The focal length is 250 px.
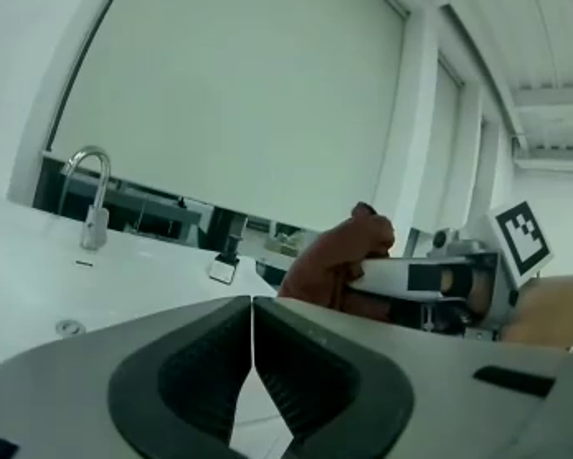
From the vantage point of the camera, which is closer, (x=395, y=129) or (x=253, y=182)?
(x=253, y=182)

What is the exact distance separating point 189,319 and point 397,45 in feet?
6.11

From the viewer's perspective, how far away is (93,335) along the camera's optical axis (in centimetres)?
6.7

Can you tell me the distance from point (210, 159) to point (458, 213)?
207.0 cm

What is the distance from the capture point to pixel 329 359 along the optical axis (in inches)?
2.96

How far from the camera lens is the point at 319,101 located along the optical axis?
1.05m

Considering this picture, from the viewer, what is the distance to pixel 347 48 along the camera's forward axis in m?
1.08

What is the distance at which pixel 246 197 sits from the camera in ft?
3.21

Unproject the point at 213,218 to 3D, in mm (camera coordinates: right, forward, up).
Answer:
(-350, 1176, 46)

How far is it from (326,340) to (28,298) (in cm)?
60.8

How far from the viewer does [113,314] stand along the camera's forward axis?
17.92 inches

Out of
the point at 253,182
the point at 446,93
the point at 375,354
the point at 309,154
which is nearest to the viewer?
the point at 375,354

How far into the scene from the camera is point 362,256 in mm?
187

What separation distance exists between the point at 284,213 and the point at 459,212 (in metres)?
1.71

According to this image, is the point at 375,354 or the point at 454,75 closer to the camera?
the point at 375,354

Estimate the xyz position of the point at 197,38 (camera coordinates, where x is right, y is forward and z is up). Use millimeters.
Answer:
(-307, 692, 686)

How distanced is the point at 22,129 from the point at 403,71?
187.6cm

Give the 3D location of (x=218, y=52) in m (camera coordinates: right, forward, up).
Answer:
(-0.237, 0.750, 0.657)

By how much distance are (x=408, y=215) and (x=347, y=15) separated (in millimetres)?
1172

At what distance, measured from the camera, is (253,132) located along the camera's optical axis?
917 mm

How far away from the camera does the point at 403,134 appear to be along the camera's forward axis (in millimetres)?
1331

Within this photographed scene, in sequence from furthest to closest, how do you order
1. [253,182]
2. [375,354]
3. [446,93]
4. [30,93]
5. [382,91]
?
[446,93] > [382,91] > [253,182] > [30,93] > [375,354]
